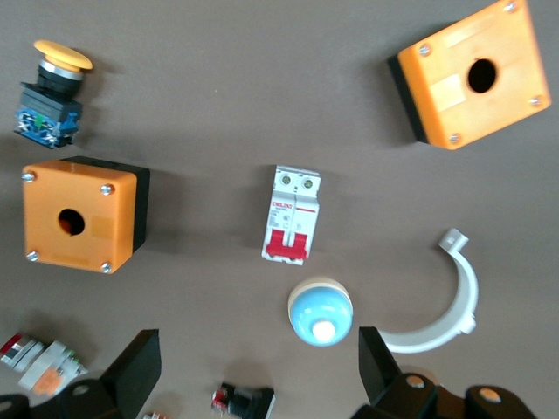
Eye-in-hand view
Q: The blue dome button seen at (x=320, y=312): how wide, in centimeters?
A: 6.1 centimeters, roughly.
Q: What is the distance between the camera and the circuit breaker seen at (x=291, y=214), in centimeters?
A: About 25.4 centimeters from the camera.
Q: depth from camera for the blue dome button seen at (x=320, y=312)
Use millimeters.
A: Roughly 310 millimeters.
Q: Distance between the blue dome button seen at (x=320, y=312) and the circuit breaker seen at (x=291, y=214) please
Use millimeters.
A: Roughly 110 millimeters.
